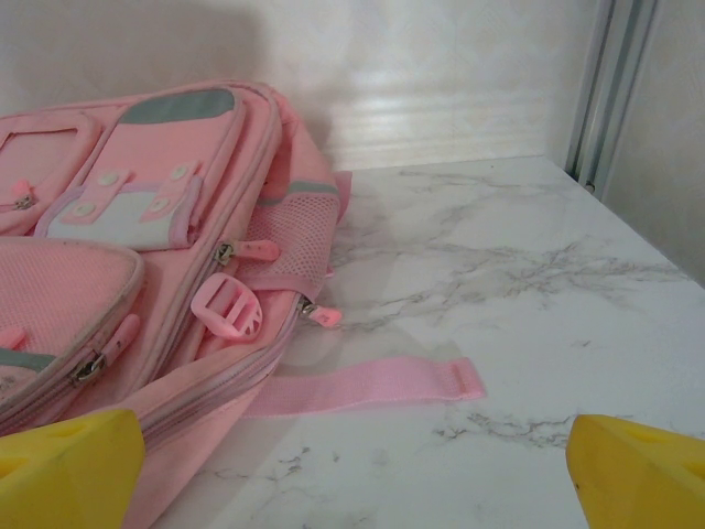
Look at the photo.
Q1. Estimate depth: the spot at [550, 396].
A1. It's about 228 millimetres away.

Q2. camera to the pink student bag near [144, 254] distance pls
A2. It's 263 millimetres away.

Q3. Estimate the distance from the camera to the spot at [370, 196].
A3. That's 434 millimetres.

